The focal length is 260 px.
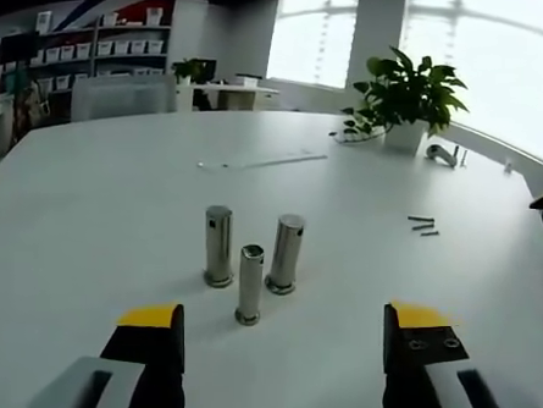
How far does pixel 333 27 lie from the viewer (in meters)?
2.746

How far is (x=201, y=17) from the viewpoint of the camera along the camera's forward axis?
408.9 cm

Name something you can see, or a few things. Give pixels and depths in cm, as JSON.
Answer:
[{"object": "metal pins", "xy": [251, 262], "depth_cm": 14.5}]

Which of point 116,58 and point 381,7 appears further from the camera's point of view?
point 116,58

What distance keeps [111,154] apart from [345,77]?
2.937m

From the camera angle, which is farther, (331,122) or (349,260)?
(331,122)

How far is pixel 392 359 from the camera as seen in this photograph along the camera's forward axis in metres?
0.077

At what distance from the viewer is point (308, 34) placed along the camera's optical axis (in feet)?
10.206

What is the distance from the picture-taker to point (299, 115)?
1.140 meters

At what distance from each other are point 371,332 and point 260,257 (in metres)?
0.110

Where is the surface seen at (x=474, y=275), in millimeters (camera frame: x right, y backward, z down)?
(244, -234, 90)

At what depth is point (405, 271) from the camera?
0.785ft

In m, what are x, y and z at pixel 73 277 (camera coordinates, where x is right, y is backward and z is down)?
(-0.170, -0.168, 0.065)

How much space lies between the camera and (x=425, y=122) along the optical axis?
0.697 meters

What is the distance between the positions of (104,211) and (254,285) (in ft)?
0.726

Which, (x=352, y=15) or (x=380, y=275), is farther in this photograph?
(x=352, y=15)

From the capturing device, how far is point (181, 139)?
55.6 cm

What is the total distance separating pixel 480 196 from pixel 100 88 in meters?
1.253
